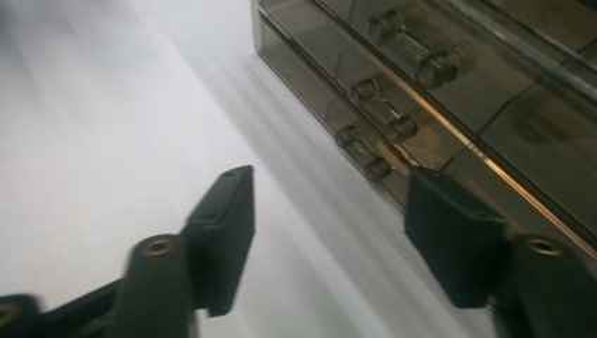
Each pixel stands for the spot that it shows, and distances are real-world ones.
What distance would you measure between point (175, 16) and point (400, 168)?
0.211 meters

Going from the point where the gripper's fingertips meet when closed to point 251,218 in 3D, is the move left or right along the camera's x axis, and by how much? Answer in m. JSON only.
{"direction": "left", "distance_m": 0.023}

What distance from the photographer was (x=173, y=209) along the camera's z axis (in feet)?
0.530

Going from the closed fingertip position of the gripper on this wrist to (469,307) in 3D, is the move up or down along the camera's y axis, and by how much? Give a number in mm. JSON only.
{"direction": "down", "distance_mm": 27}

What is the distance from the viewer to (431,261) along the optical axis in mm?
85

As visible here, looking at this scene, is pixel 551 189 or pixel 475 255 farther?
pixel 551 189

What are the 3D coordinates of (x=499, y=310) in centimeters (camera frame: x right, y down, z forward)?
(4.3, 3.1, 6.5)

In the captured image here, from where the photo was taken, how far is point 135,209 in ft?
0.525

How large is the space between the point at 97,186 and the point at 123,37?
124mm

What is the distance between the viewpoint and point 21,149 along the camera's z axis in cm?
17.2

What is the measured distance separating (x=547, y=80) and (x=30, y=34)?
0.301m

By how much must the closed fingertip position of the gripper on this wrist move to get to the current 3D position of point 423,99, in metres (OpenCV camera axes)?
(0.040, -0.034, 0.007)

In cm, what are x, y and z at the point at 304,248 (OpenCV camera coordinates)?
(0.3, 4.1, 15.6)

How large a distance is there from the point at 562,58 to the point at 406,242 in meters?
0.107

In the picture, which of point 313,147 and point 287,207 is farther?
point 313,147

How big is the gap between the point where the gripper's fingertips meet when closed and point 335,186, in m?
0.064

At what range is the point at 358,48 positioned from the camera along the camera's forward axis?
13.5 centimetres

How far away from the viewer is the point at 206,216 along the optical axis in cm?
7.0

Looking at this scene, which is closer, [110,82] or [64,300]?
[64,300]

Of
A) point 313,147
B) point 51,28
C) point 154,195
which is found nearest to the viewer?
point 154,195

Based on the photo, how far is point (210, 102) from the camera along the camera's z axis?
0.655ft

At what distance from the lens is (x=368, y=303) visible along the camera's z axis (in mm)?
144

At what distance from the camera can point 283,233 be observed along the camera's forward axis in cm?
15.9

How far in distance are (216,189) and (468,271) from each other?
66 millimetres

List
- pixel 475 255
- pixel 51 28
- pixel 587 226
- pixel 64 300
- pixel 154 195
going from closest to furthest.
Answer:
1. pixel 475 255
2. pixel 587 226
3. pixel 64 300
4. pixel 154 195
5. pixel 51 28

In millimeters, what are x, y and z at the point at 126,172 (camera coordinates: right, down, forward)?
(-96, 2, 170)

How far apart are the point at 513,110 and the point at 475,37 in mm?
25
